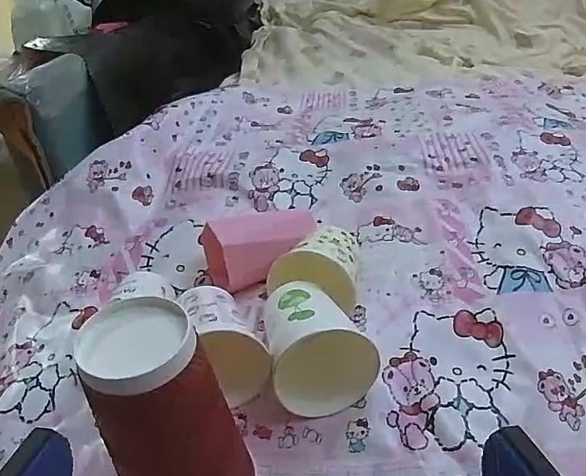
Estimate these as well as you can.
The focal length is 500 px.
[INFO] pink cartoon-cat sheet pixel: [581, 254]
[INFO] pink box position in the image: [253, 246]
